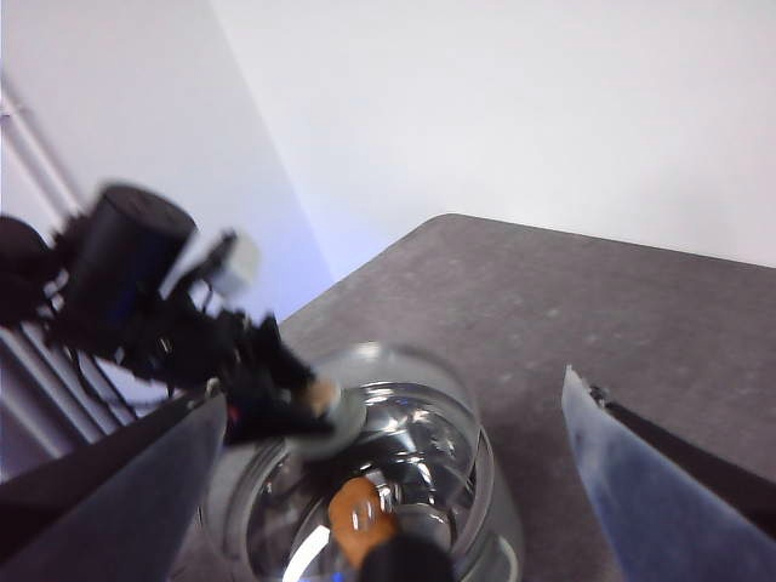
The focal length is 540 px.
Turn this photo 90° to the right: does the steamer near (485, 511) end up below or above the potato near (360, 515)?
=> below
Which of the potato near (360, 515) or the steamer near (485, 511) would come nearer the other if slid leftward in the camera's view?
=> the steamer
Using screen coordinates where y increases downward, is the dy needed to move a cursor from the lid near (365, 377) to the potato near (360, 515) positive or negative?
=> positive
